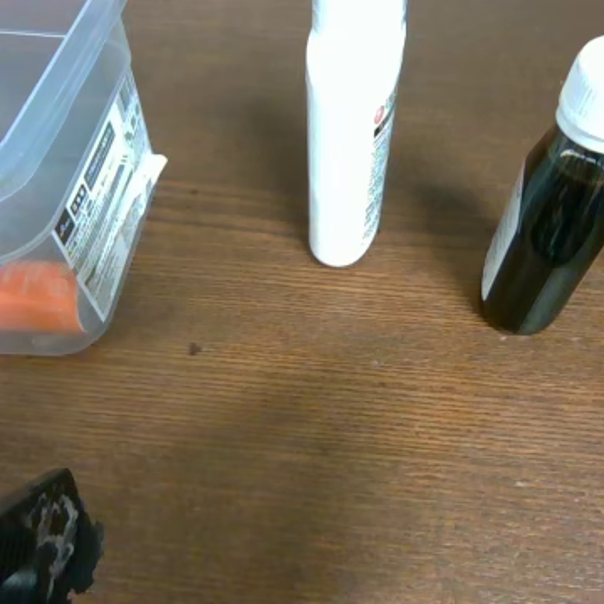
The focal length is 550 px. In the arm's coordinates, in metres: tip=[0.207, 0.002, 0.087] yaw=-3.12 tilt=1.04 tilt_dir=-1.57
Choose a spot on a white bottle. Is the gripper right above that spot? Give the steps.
White bottle: at (359, 98)
Spot straight below the gripper: (330, 583)
Offset right in the picture ~ 0.004 m
Offset up in the picture ~ 0.128 m
Picture right, in the arm's axes = (cos(yaw), sin(yaw)) = (cos(-3.12), sin(-3.12)) = (-1.000, -0.022)
Picture up, in the arm's axes = (-sin(yaw), cos(yaw)) = (0.022, -1.000)
Move = offset right * picture right + offset up * picture up = 0.004 * (-1.000, -0.022) + 0.128 * (0.022, -1.000) = (-0.001, -0.128) m
New position = tip + move = (0.207, 0.002) + (-0.001, -0.128) = (0.206, -0.126) m
Distance to move = sqrt((-0.001)**2 + (-0.128)**2) = 0.128 m
Lined up (within 0.02 m)? 0.128 >= 0.02, so no
